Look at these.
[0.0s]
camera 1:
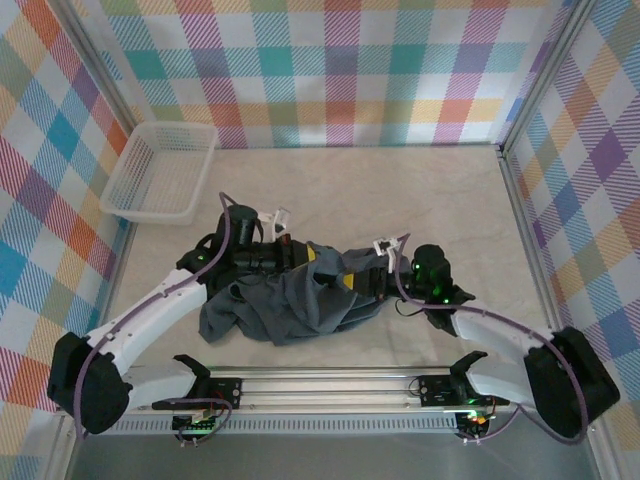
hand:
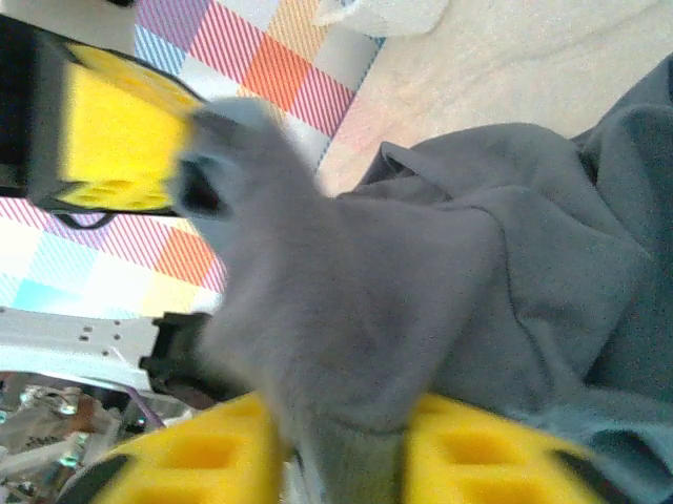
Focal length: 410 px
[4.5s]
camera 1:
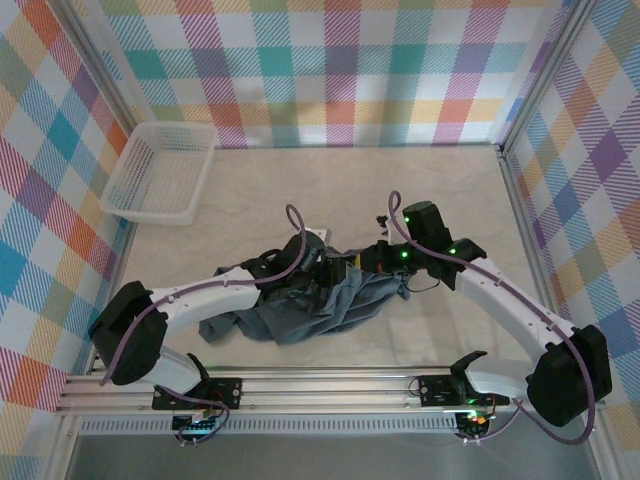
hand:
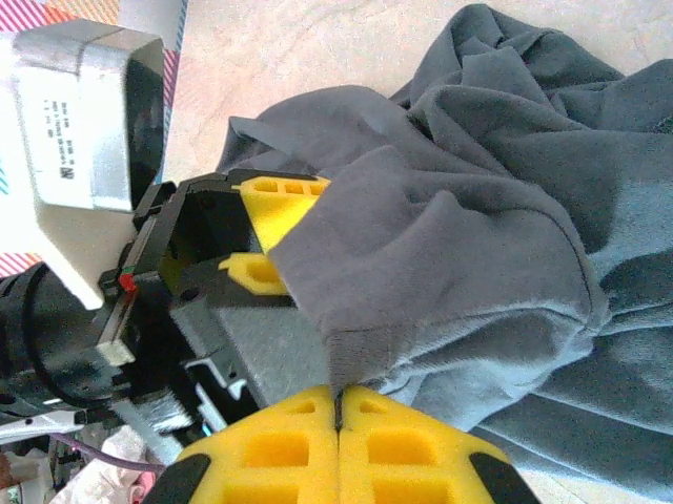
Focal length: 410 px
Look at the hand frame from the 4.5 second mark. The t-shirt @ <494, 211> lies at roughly 0.160 m from the camera.
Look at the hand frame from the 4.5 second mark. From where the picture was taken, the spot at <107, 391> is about 0.142 m away.
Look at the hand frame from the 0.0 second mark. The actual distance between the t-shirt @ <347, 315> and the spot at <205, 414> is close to 0.033 m.
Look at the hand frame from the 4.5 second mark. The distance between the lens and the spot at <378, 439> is 0.071 m.
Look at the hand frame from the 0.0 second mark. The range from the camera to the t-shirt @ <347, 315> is 0.083 m.
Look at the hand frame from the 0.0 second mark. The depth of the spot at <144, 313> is 0.732 m.
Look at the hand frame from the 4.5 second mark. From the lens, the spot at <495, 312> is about 0.124 m away.
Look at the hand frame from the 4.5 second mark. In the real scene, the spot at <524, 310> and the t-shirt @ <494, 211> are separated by 0.045 m, point to point.
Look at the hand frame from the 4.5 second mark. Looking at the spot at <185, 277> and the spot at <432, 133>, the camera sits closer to the spot at <185, 277>.
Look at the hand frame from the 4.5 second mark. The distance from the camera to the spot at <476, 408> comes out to 0.200 m.
